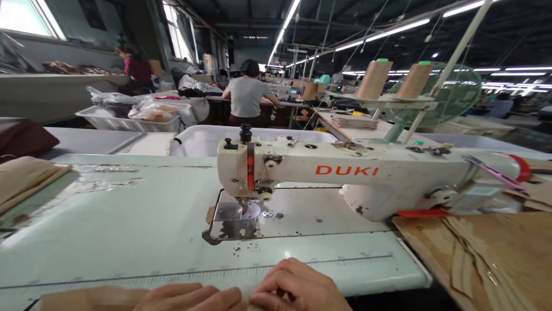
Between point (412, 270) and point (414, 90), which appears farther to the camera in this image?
point (414, 90)

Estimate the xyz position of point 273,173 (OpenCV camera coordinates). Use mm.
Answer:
(-4, 38, 273)

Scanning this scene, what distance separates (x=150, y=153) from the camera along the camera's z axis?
694 millimetres

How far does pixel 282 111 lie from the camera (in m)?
2.305

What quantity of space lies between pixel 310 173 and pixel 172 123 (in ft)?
4.650

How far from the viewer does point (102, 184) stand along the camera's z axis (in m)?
0.439

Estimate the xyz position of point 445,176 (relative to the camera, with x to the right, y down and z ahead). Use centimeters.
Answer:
(30.9, 5.1, 31.0)

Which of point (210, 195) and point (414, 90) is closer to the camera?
point (210, 195)

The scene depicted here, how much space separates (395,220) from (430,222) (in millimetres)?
88

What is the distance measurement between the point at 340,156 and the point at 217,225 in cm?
29.8

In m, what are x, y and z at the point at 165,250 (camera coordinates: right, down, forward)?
(-0.189, 0.216, 0.280)

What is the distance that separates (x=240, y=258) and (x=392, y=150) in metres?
0.363

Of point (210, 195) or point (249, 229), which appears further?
point (210, 195)

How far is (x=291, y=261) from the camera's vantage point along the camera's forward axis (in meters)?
0.193

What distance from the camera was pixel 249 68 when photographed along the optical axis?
167.5cm

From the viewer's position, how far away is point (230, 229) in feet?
1.082

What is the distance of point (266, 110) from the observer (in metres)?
2.302

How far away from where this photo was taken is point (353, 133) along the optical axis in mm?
1285

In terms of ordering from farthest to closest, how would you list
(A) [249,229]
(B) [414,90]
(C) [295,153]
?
(B) [414,90] → (A) [249,229] → (C) [295,153]

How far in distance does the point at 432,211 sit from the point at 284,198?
0.325 m

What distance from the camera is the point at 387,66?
1.393ft

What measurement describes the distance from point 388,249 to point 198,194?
1.456 ft

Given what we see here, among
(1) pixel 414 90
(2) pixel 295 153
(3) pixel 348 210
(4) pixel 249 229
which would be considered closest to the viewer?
(2) pixel 295 153
